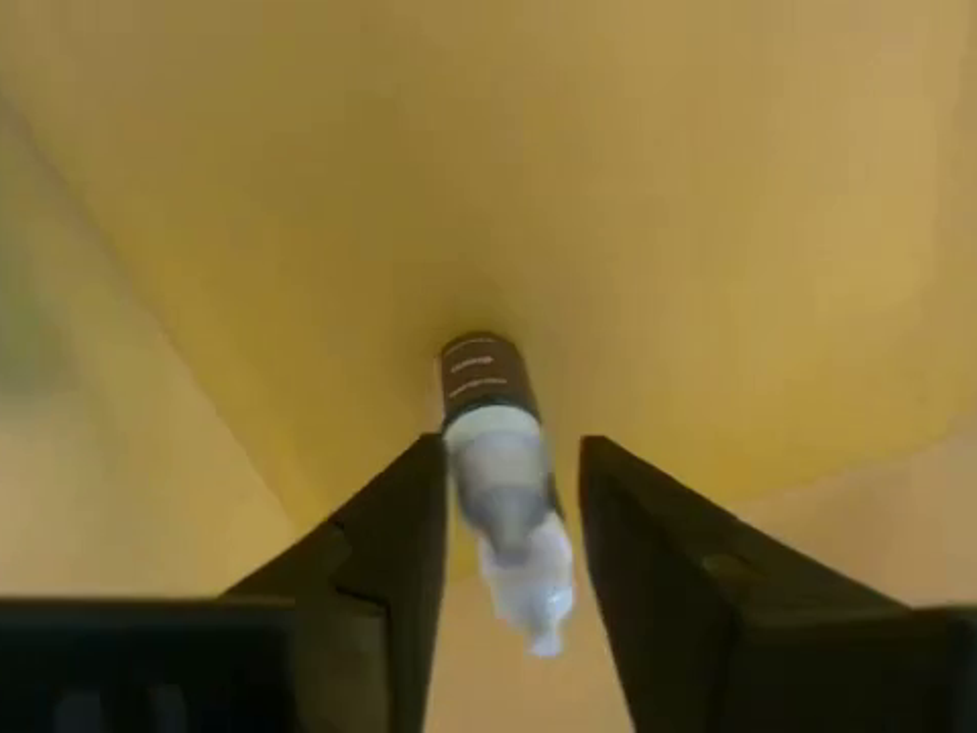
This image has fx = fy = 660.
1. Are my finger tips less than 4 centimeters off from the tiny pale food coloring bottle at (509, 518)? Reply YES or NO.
YES
